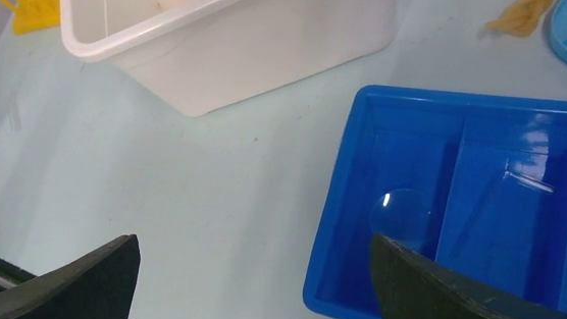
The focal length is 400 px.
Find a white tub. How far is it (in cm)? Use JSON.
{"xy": [213, 29], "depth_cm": 35.3}
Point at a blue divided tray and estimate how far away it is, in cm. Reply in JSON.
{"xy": [412, 141], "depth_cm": 39.7}
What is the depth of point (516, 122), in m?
0.315
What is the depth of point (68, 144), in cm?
58.3
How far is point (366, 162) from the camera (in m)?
0.385
